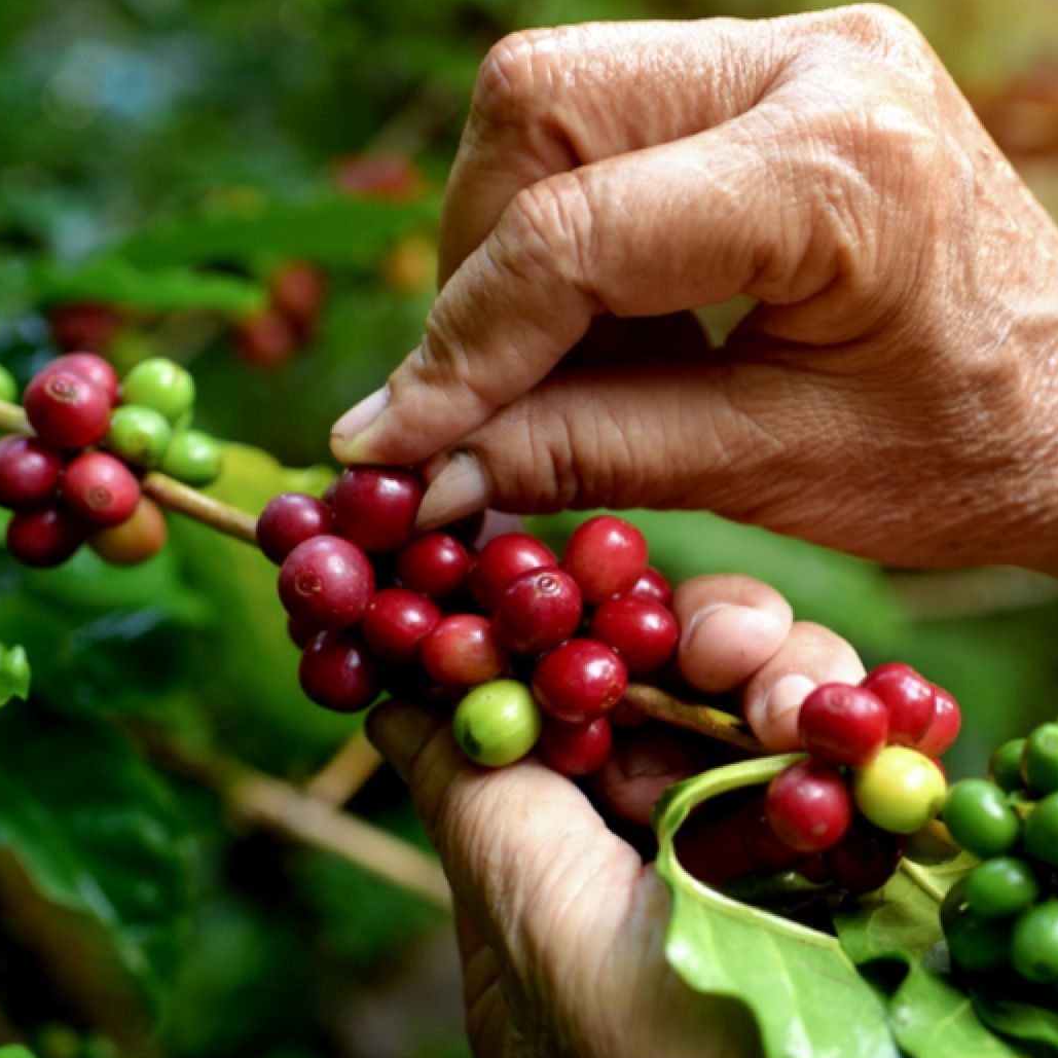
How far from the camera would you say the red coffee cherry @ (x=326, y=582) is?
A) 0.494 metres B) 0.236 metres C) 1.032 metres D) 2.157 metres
B) 0.236 metres
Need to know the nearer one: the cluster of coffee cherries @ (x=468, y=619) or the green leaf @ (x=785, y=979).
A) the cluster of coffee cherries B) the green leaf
B) the green leaf
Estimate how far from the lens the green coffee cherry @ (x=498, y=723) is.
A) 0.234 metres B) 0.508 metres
A) 0.234 metres
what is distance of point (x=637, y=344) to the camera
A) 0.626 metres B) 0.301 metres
B) 0.301 metres
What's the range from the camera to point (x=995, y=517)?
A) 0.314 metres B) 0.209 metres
A) 0.314 metres
